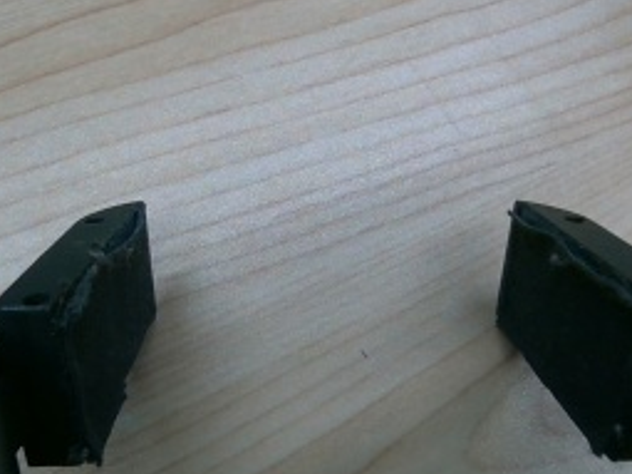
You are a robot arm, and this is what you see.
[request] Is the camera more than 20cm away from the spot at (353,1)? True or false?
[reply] False
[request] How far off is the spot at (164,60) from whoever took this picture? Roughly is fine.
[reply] From where the picture was taken, the spot at (164,60) is about 13cm away.
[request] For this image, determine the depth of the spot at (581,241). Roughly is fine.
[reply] The distance from the camera to the spot at (581,241) is 8cm.
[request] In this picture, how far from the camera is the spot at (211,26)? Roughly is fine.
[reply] Along the camera's viewing axis, the spot at (211,26) is 13cm out.
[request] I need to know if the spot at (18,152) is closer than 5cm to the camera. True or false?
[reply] False
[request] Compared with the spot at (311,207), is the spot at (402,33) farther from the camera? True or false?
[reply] True
